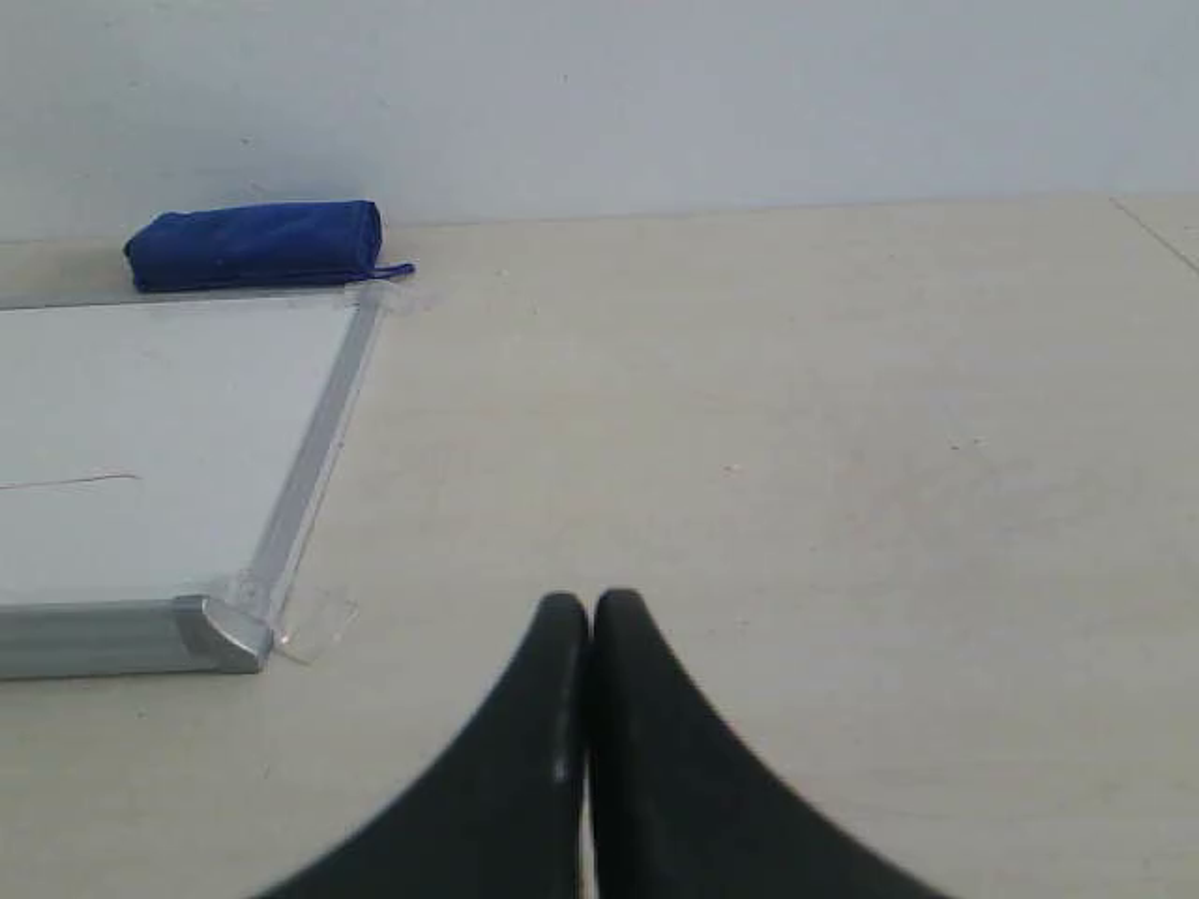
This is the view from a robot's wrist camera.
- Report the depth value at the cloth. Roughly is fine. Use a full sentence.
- The estimated depth of the cloth from the camera is 574 mm.
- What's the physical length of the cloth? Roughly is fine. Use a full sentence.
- In real life, the cloth is about 155 mm long.
